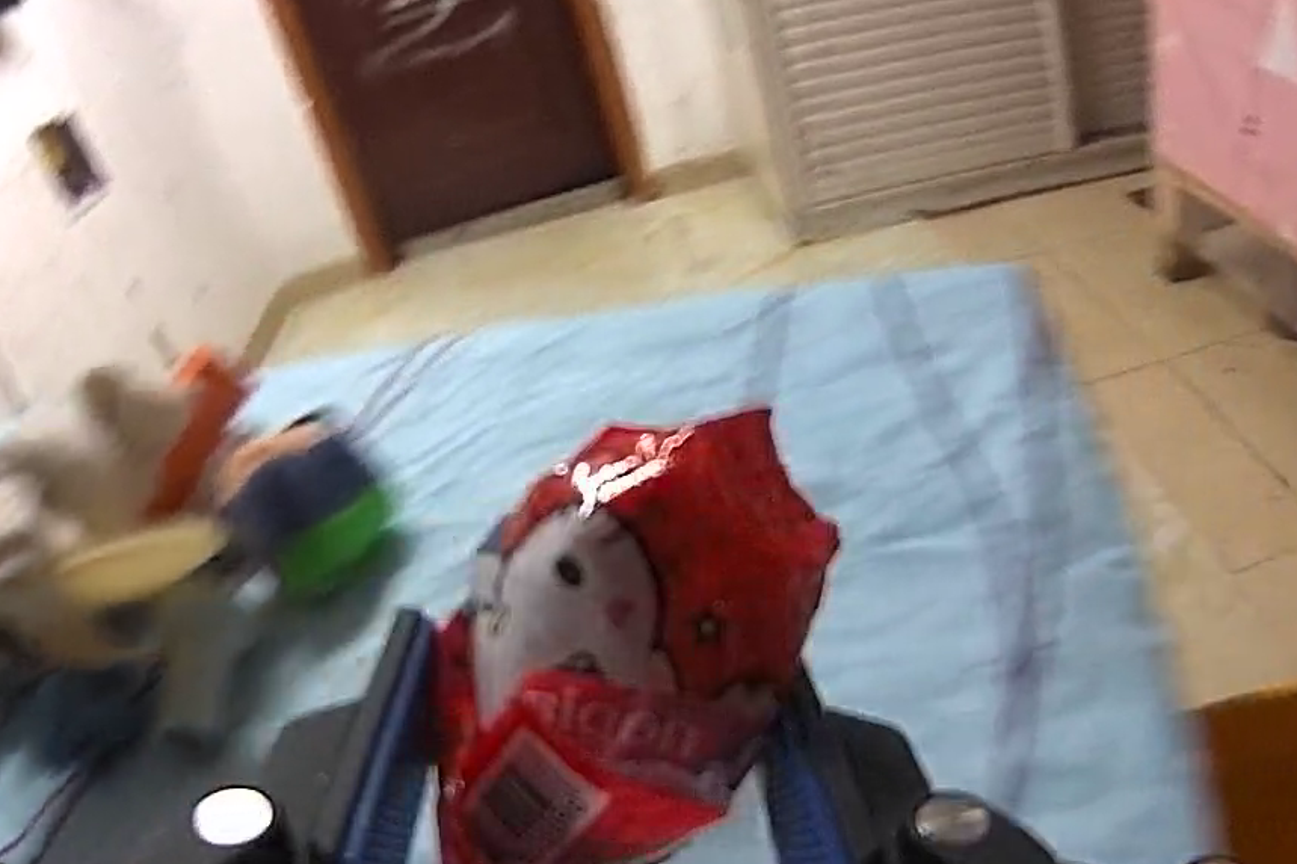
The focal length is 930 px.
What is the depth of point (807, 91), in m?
1.996
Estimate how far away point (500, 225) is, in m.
2.813
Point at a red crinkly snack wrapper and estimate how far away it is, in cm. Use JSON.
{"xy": [619, 656], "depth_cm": 9.5}
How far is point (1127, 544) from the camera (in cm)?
21.2
